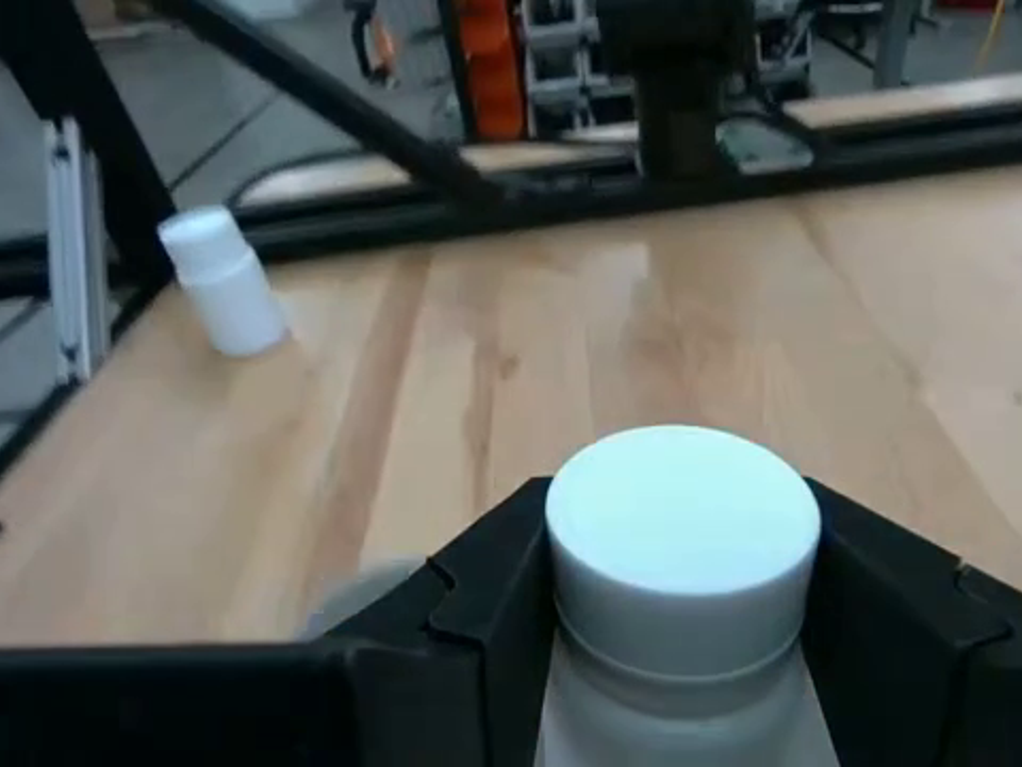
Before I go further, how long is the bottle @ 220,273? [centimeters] 7.9 cm, roughly.
